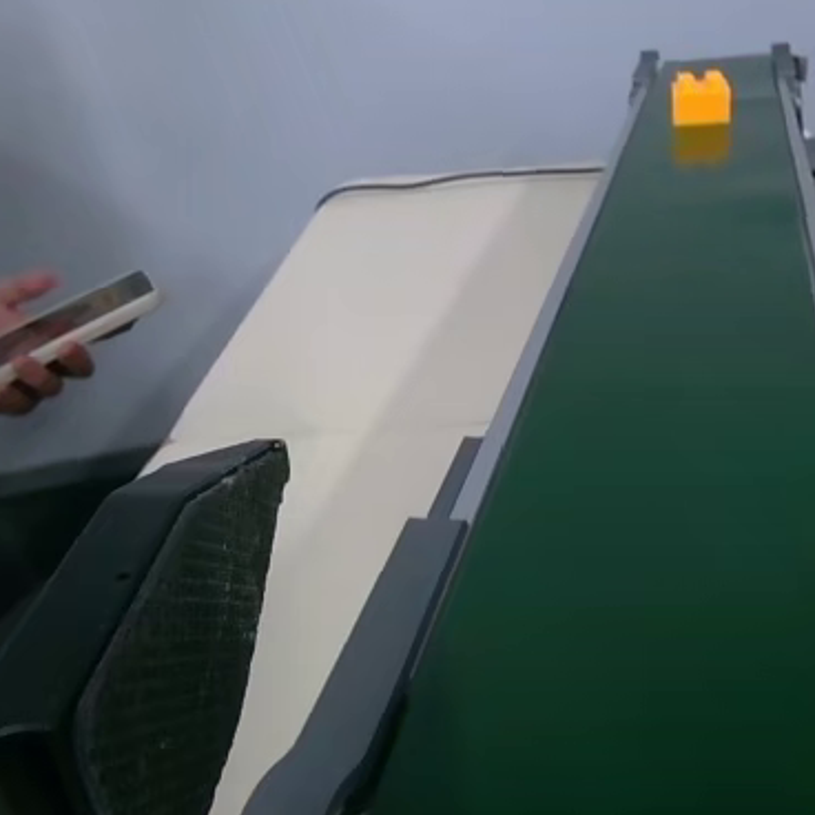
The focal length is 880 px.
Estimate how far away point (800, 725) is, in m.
0.121
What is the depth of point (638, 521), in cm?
17.0
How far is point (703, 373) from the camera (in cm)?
22.1
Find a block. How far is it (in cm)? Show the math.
Pixel: (703, 100)
Endpoints: (672, 97), (729, 97)
Span in the image = 729 - 672 = 57 px
Real span ≈ 3.0 cm
Depth = focal length × real span / span in the image = 880 × 3.0 / 57 = 46.3 cm
